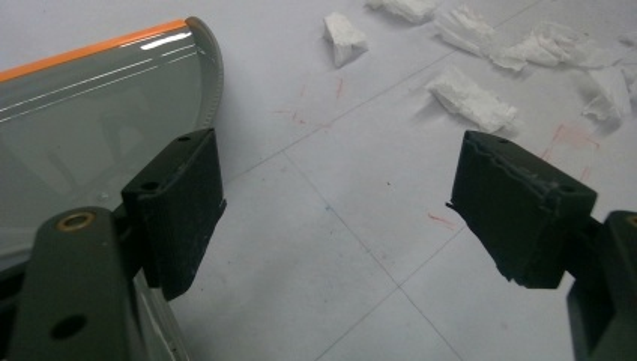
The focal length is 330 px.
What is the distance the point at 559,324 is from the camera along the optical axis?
0.143m

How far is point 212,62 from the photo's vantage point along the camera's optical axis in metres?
0.203

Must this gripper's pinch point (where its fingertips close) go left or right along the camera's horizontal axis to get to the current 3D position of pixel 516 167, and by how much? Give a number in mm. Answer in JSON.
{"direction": "right", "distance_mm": 45}

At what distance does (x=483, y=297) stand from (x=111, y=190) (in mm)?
186

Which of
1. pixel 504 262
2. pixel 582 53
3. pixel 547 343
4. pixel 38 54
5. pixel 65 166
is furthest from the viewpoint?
pixel 582 53

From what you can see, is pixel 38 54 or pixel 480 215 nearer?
pixel 480 215

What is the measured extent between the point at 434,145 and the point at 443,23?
0.115 metres

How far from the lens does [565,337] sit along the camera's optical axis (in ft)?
0.461

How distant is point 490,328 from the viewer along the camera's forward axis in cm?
14.1

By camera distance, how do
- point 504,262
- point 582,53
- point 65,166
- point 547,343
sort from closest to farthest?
point 504,262 < point 547,343 < point 65,166 < point 582,53

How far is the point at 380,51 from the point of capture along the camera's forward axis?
0.229 meters

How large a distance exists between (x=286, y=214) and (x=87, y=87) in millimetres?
146

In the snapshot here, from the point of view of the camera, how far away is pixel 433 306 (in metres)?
0.145

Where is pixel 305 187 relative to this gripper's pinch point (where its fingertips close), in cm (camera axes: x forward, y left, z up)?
(6.4, 1.2, -0.8)

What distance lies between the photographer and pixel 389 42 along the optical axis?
0.234 m

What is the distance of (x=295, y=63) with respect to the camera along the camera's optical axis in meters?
0.218

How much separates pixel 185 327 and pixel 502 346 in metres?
0.134

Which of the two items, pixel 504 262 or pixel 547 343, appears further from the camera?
pixel 547 343

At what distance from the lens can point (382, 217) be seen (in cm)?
16.5

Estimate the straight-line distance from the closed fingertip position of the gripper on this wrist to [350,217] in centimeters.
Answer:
6.2

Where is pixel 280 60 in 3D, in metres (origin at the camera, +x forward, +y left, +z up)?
(0.219, 0.026, 0.080)

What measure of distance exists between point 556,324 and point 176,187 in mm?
166

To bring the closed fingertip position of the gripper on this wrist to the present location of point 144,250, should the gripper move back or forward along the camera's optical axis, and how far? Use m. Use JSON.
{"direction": "back", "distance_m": 0.032}

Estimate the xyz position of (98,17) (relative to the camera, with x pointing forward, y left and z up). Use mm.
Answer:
(231, 157, 117)

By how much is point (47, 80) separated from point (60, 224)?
17.8 centimetres

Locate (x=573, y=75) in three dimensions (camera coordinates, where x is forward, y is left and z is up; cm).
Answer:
(22.6, -17.8, 7.3)

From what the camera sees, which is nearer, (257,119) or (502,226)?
(502,226)
